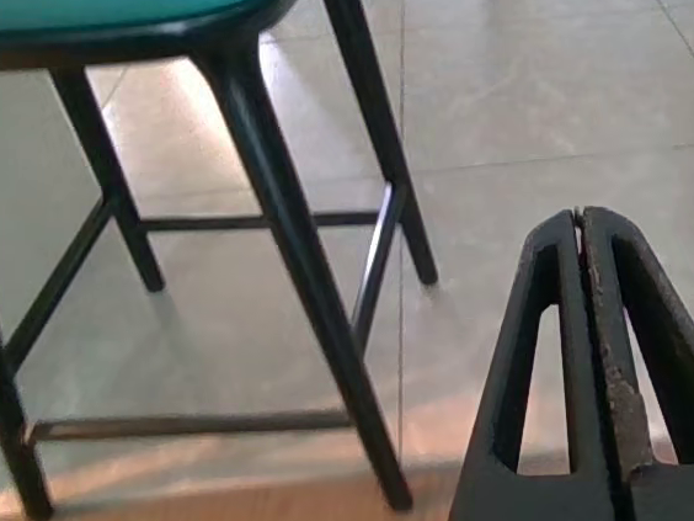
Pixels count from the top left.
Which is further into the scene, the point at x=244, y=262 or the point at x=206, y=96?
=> the point at x=206, y=96
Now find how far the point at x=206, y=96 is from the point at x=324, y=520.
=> about 1.05 m
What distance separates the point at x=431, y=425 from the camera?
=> about 0.93 m
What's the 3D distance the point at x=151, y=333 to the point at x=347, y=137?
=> about 0.53 m
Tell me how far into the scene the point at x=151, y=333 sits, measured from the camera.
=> about 1.15 m
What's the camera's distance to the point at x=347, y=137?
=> about 1.48 m
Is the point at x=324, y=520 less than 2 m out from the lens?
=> yes
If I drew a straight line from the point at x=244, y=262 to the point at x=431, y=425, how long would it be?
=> about 0.44 m
